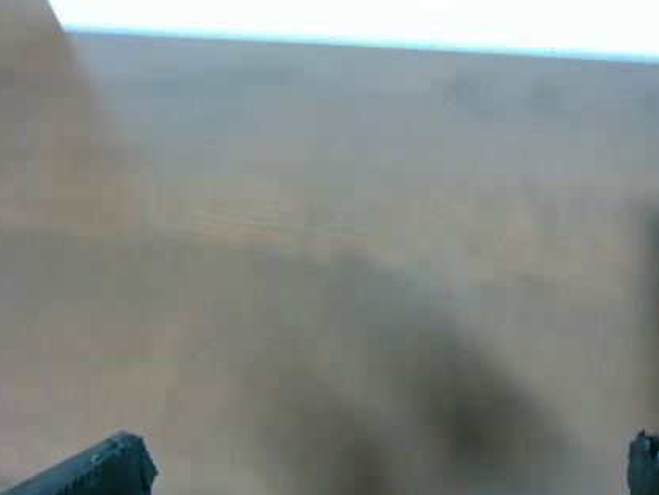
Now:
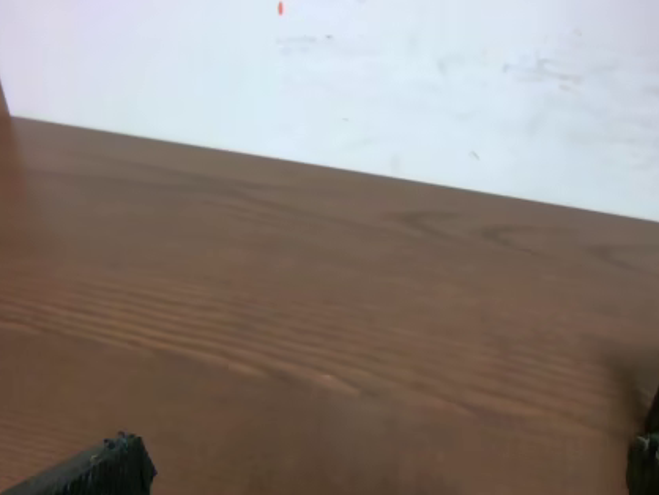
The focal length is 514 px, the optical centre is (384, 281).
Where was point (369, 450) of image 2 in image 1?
[428, 314]
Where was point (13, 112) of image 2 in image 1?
[65, 27]
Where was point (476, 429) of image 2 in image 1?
[519, 291]
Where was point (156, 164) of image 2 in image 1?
[206, 64]
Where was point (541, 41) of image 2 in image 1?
out of view
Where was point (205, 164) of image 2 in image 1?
[251, 57]
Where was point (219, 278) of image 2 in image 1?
[283, 174]
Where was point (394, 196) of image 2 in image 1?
[438, 68]
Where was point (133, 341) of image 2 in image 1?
[222, 239]
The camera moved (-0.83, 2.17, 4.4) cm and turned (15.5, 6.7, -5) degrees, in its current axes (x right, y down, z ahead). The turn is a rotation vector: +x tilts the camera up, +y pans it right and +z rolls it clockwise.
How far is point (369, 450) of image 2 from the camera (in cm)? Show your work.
In image 1: (428, 314)
Lens distortion: small
Corrected for the turn = (428, 314) rotated by (-15.5, -6.7, 5) degrees = (359, 461)
Disparity in y = 461 - 450 = 11 px
Pixels from centre = 461 - 281 = 180 px
Depth = (focal length * move down - pixels from centre * move ahead) / disparity = (514 * 2.17 - 180 * 4.4) / 11 = (1115.38 - 792) / 11 = 323.38 / 11 = 29.4 cm
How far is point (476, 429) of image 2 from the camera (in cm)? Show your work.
In image 1: (519, 291)
Lens distortion: small
Corrected for the turn = (519, 291) rotated by (-15.5, -6.7, 5) degrees = (453, 442)
Disparity in x = 453 - 476 = -23 px
Pixels from centre = 453 - 384 = 69 px
Depth = (focal length * move right - pixels from centre * move ahead) / disparity = (514 * (-0.83) - 69 * 4.4) / (-23) = (-426.62 - 303.6) / (-23) = -730.22 / (-23) = 31.7 cm
